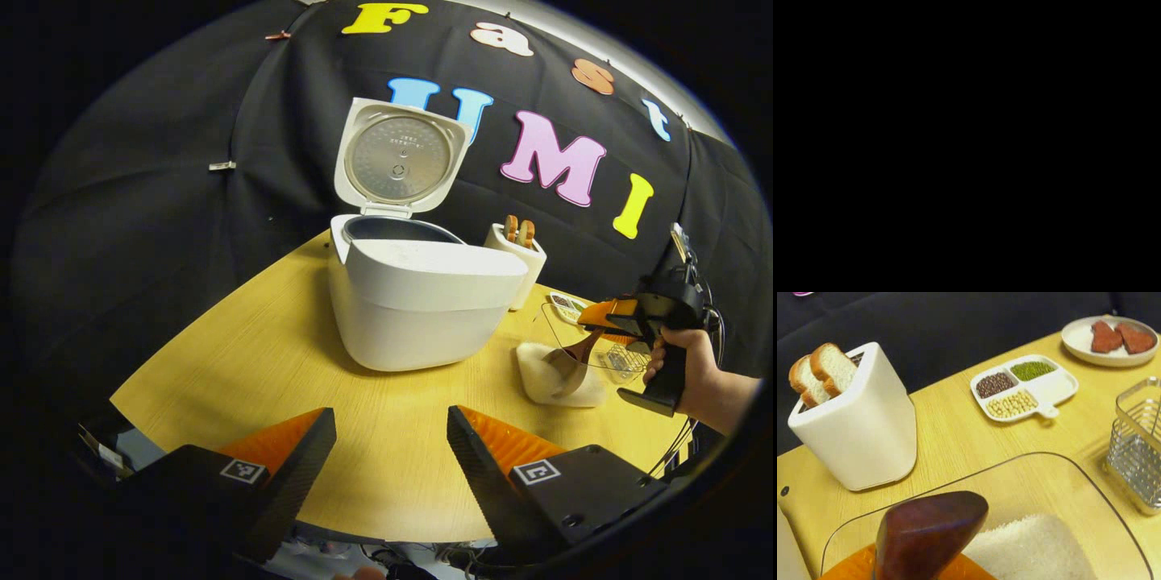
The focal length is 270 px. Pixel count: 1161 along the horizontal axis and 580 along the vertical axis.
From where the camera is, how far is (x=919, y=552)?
7.1 centimetres

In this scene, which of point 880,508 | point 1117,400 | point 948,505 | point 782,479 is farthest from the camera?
point 782,479

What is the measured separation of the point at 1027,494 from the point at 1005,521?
0.140 ft

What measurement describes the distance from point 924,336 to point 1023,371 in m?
0.255

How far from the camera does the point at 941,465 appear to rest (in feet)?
1.175

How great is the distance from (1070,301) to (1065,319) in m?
0.070

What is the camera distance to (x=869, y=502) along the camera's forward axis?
337 millimetres

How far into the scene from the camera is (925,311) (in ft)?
1.700

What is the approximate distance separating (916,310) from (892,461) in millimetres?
399

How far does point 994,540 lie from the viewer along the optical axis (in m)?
0.239

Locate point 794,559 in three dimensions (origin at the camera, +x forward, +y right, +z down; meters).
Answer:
(0.219, -0.188, 0.168)

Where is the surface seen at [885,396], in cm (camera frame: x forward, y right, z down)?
(31.8, -10.5, -5.8)

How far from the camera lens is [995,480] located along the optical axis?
12.24 inches

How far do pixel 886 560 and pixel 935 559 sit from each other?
16mm

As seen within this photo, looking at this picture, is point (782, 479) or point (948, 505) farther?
point (782, 479)

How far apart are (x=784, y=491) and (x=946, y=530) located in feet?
1.598

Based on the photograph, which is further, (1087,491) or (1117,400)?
(1087,491)

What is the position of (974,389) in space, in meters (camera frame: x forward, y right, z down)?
(0.458, 0.013, -0.093)

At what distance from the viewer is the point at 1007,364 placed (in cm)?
47.3

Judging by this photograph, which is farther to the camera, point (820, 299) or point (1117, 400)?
point (820, 299)

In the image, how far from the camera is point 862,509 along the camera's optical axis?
0.328 metres

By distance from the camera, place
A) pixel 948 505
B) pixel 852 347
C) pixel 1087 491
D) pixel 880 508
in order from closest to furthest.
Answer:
pixel 948 505
pixel 1087 491
pixel 880 508
pixel 852 347

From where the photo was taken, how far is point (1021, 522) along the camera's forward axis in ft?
0.821
